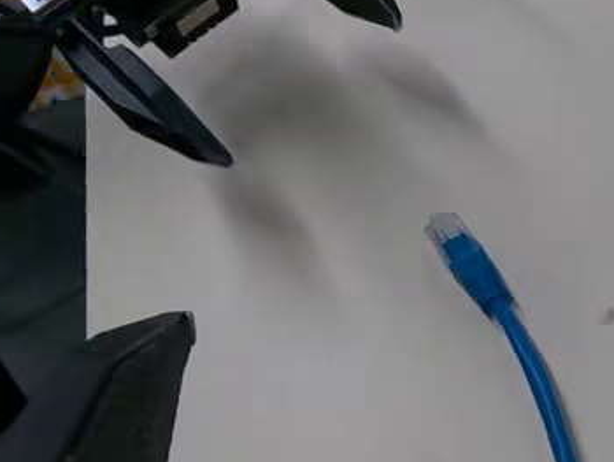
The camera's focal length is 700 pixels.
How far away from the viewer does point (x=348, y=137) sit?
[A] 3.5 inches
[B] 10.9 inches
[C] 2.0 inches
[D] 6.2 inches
B
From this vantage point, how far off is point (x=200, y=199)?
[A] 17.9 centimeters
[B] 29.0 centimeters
B
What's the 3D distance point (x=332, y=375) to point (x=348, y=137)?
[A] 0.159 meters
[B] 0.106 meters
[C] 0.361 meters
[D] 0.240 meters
B
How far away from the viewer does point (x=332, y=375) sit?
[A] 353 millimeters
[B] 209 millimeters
B
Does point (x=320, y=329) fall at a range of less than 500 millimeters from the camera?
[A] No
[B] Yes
B
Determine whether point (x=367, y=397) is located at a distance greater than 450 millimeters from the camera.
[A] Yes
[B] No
B
